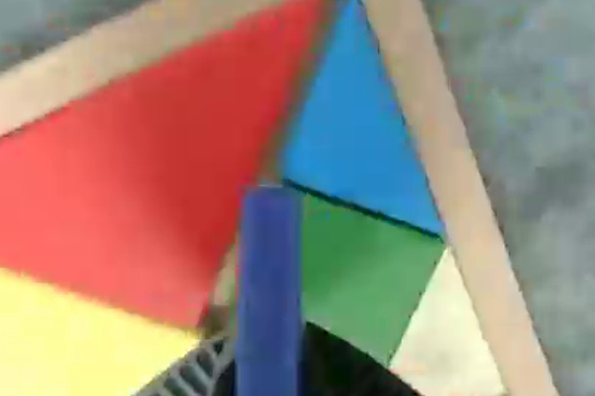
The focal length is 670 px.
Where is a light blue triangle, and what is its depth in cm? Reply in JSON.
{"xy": [348, 152], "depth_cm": 13.0}
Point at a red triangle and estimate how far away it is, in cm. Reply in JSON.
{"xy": [110, 200], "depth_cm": 13.4}
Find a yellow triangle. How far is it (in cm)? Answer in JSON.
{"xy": [43, 361], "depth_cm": 15.1}
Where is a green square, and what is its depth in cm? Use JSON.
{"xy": [368, 267], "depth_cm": 14.1}
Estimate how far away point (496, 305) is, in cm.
13.9
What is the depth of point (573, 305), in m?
0.144
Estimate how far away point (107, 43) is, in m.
0.120
